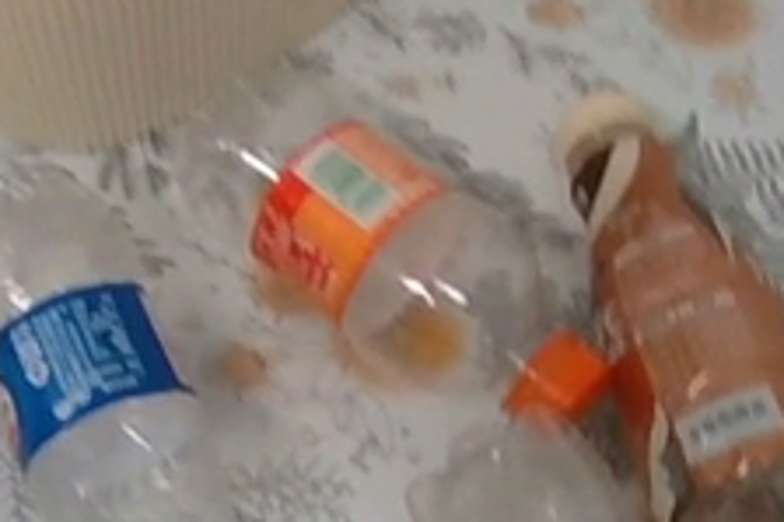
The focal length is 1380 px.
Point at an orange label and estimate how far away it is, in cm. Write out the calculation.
Pixel: (348, 187)
Edge pixels: (285, 275), (391, 144)
Size in the image = sqrt((391 - 285)^2 + (275 - 144)^2) = 169 px
Physical size ≈ 5.3 cm
Depth = focal length * physical size / size in the image = 1380 * 5.3 / 169 = 43.3 cm
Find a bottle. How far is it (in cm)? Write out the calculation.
Pixel: (92, 397)
Edge pixels: (21, 469), (193, 400)
Size in the image = sqrt((193 - 21)^2 + (469 - 400)^2) = 185 px
Physical size ≈ 5.3 cm
Depth = focal length * physical size / size in the image = 1380 * 5.3 / 185 = 39.5 cm
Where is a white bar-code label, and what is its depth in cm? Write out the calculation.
Pixel: (747, 415)
Edge pixels: (680, 444), (777, 403)
Size in the image = sqrt((777 - 680)^2 + (444 - 403)^2) = 105 px
Physical size ≈ 2.8 cm
Depth = focal length * physical size / size in the image = 1380 * 2.8 / 105 = 36.8 cm
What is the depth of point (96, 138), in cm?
50.6
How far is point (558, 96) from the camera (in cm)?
51.7
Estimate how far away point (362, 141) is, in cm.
43.6
